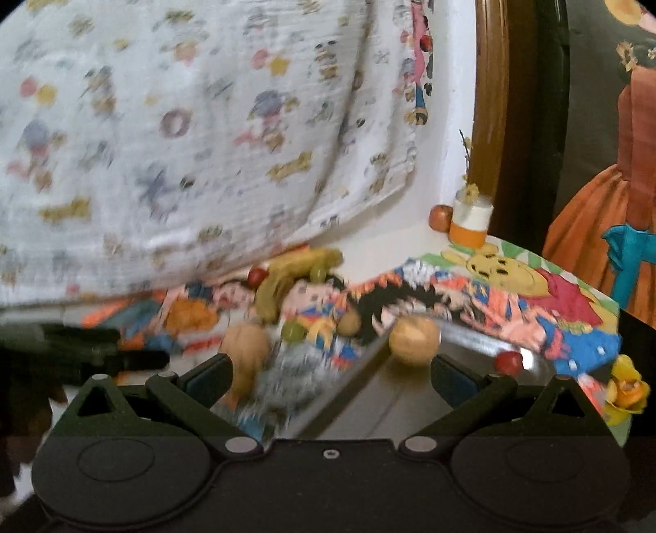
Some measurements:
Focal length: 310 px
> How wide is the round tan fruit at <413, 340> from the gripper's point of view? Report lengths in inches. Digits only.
2.1
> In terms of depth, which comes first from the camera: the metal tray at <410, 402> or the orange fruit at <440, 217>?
metal tray
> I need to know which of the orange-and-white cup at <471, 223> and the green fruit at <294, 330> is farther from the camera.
orange-and-white cup
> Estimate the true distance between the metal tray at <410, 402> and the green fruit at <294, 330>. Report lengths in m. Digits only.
0.145
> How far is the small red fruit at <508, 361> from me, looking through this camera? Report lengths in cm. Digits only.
27.7
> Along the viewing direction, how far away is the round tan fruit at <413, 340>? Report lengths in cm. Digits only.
28.6
